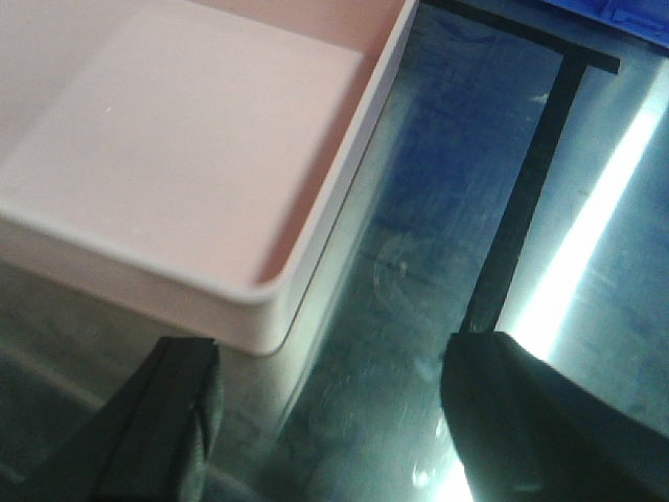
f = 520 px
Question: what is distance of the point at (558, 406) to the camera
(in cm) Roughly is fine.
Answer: 8 centimeters

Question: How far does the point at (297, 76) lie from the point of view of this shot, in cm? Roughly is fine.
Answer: 35 centimeters

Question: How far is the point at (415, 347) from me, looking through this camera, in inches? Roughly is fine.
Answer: 10 inches

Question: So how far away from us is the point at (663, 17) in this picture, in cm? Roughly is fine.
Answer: 39 centimeters

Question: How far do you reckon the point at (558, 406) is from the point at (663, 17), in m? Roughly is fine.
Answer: 0.42 meters

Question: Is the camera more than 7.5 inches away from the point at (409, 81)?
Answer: yep

